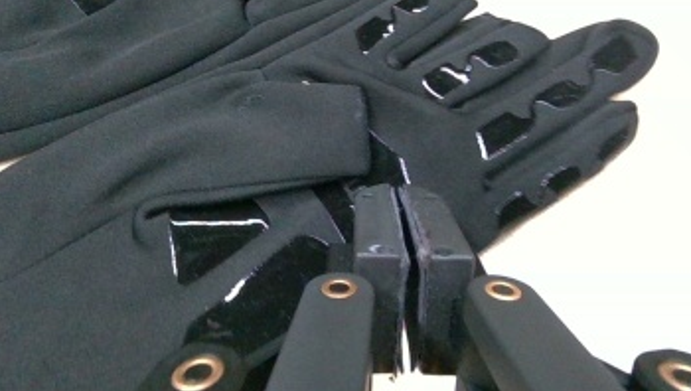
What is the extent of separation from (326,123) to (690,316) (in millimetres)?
113

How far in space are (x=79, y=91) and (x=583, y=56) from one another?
180 mm

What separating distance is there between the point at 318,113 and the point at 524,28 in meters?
0.079

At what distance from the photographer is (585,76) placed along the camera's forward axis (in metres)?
0.139

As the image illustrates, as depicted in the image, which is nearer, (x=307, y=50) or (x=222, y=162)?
(x=222, y=162)

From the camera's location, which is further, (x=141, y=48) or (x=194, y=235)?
(x=141, y=48)

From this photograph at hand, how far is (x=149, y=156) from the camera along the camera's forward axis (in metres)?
0.136

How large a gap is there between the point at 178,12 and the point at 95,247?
0.101m

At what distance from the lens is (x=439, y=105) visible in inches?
5.43

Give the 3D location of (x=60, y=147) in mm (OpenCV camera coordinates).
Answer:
(-93, -16, 141)

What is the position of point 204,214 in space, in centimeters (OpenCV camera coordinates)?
(-4.1, 0.5, 12.6)

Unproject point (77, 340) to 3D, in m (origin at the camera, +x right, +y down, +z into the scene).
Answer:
(-0.068, 0.037, 0.110)

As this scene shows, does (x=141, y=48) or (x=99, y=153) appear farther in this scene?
(x=141, y=48)

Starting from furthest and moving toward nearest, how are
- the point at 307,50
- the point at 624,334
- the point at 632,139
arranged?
the point at 307,50
the point at 632,139
the point at 624,334

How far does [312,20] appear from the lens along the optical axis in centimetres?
16.7

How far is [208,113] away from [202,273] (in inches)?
2.33

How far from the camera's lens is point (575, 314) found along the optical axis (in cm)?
11.3

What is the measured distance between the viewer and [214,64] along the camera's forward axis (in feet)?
0.534

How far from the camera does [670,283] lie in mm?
114

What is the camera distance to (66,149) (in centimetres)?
14.0

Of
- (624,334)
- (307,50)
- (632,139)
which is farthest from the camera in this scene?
(307,50)

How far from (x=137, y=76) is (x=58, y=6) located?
0.053 m

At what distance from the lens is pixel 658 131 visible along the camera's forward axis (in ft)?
0.441
